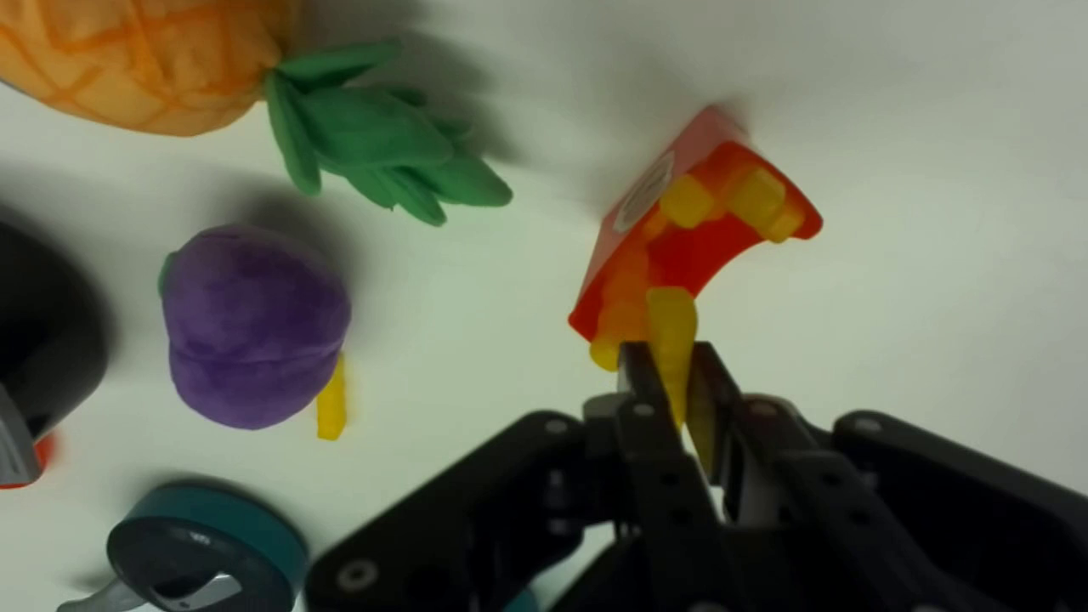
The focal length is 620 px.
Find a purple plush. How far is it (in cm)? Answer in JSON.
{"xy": [255, 296], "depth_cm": 22.1}
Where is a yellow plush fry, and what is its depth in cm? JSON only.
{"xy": [670, 303], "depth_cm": 16.2}
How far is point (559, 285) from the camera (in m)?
0.261
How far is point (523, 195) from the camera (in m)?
0.239
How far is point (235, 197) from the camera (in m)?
0.252
